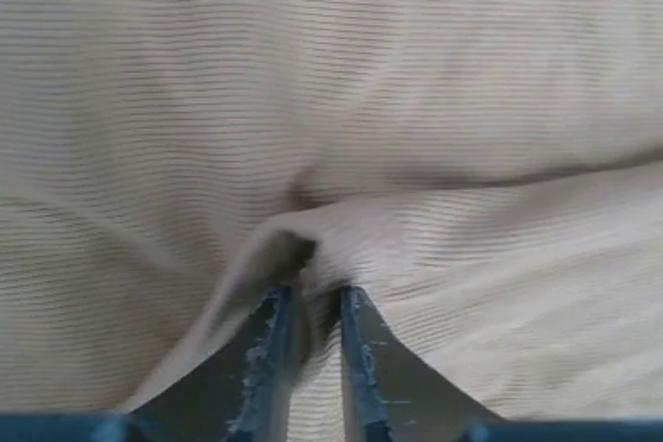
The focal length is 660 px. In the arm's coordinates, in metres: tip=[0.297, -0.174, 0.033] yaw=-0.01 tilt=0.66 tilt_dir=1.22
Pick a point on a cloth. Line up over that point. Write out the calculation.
Cloth: at (334, 68)
Going straight down, the gripper lands at: (305, 292)
Error right in the image ≈ 0.010 m
Error up in the image ≈ 0.051 m
Image right, in the arm's axes = (cos(yaw), sin(yaw)) = (cos(-0.01), sin(-0.01)) = (1.000, -0.010)
Image up, in the arm's axes = (-sin(yaw), cos(yaw)) = (0.010, 1.000)
Move = error right × image right + error up × image up = 0.010 × (1.000, -0.010) + 0.051 × (0.010, 1.000) = (0.011, 0.051) m
New position = tip + move = (0.297, -0.174) + (0.011, 0.051) = (0.308, -0.123) m
Distance to move = √(0.011² + 0.051²) = 0.052 m
Lined up already (within 0.02 m)? 0.052 ≥ 0.02, so no
